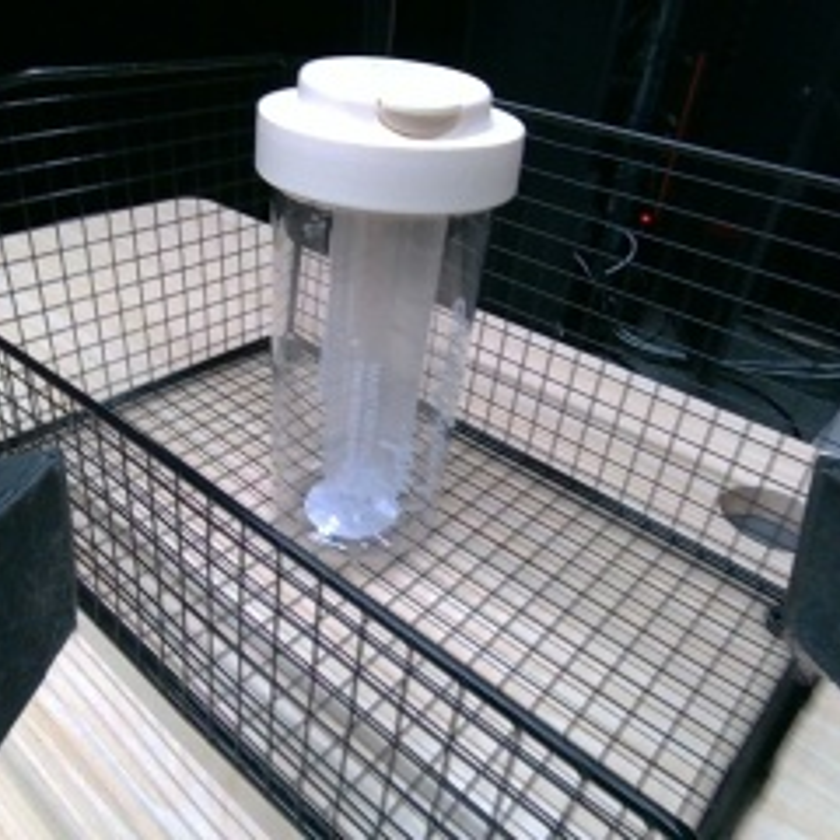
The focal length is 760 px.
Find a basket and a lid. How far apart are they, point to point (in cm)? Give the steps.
Basket: pixel (649, 425), depth: about 41.5 cm
Lid: pixel (386, 138), depth: about 20.9 cm
Gap across the image: about 17.3 cm
Depth gap = 41.5 - 20.9 = 20.6 cm
Straight-line distance = sqrt(gap across the image^2 + depth gap^2) = sqrt(17.3^2 + 20.6^2) = 26.9 cm
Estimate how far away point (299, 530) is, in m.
0.309
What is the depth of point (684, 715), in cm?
26.2
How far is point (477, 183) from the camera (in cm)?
22.0
